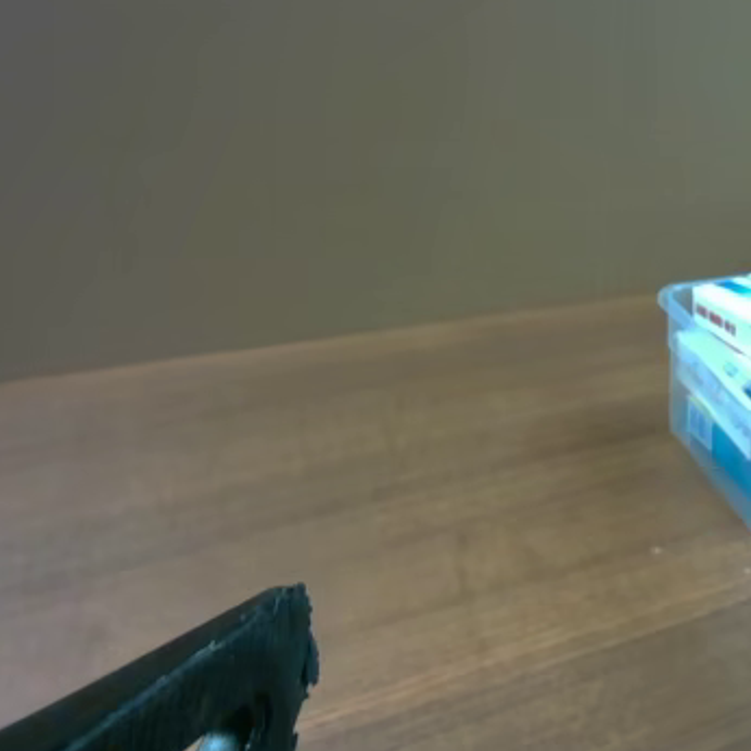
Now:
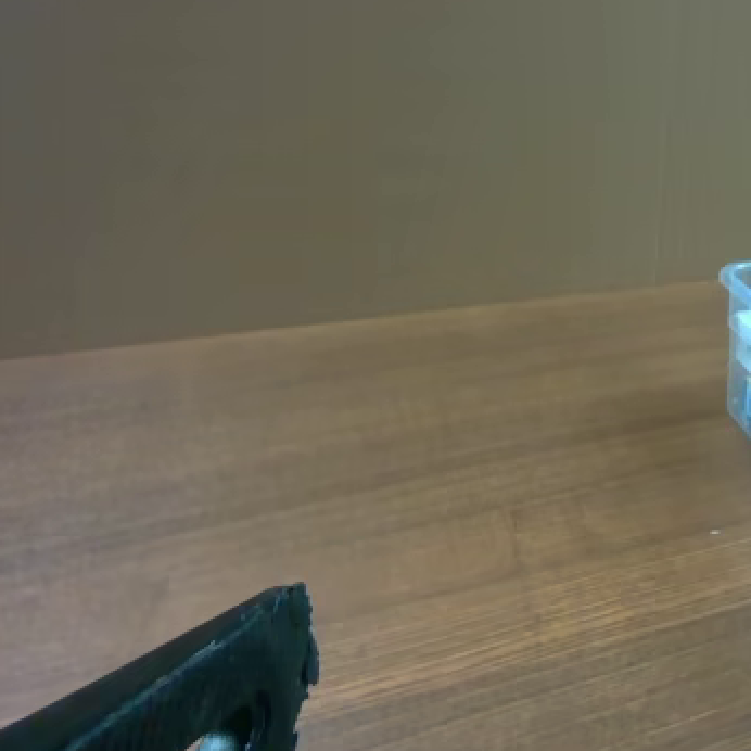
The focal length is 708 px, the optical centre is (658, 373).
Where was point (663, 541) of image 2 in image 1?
[605, 561]
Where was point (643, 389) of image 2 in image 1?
[588, 407]
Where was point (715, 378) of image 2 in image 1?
[659, 394]
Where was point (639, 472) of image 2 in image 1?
[583, 491]
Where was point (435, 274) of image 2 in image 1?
[380, 295]
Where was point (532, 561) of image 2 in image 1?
[478, 585]
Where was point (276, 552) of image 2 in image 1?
[220, 586]
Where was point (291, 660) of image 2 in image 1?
on the gripper
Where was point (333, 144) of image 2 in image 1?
[271, 169]
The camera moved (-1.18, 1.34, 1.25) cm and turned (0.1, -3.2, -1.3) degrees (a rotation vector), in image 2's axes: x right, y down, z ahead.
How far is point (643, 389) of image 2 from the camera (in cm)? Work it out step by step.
In image 1: (588, 407)
Lens distortion: small
Without the rotation = (588, 407) rotated by (-0.1, 3.2, 1.3) degrees = (627, 407)
Parallax in y = 407 - 389 = 18 px
Pixels from centre = 407 - 373 = 34 px
Depth = (focal length * move down - pixels from centre * move ahead) / parallax = (708 * 1.34 - 34 * 1.25) / 18 = (948.72 - 42.5) / 18 = 906.22 / 18 = 50.3 cm
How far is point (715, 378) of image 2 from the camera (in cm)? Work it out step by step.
In image 1: (659, 394)
Lens distortion: small
Without the rotation = (659, 394) rotated by (-0.1, 3.2, 1.3) degrees = (698, 396)
Parallax in y = 396 - 378 = 18 px
Pixels from centre = 396 - 373 = 23 px
Depth = (focal length * move down - pixels from centre * move ahead) / parallax = (708 * 1.34 - 23 * 1.25) / 18 = (948.72 - 28.75) / 18 = 919.97 / 18 = 51.1 cm
